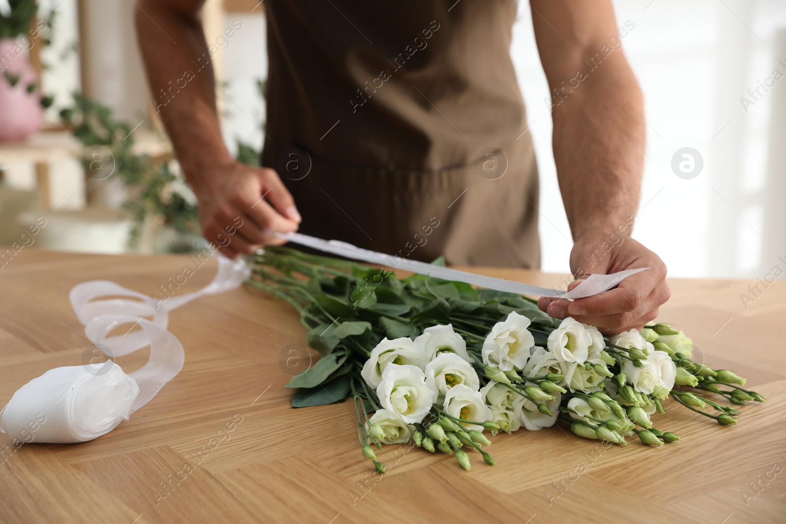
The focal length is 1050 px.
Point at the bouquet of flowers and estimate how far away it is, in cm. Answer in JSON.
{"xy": [477, 361], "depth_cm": 100.2}
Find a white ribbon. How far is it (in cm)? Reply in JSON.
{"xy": [454, 274], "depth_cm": 115.3}
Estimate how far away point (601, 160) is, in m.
1.303
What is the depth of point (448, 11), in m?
1.547
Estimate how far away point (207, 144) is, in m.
1.643
